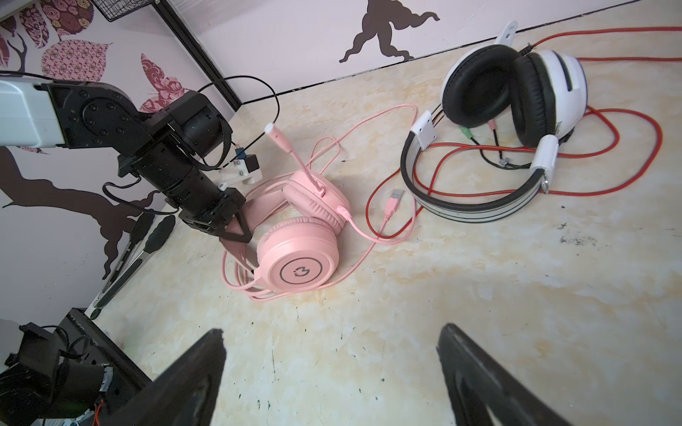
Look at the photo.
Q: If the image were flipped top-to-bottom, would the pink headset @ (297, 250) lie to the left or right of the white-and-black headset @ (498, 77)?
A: left
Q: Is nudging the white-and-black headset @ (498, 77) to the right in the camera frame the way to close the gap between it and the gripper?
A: no
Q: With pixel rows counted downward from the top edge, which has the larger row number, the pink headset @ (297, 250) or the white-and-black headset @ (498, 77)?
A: the pink headset
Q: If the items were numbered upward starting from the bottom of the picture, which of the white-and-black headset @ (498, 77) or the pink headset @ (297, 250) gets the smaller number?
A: the pink headset
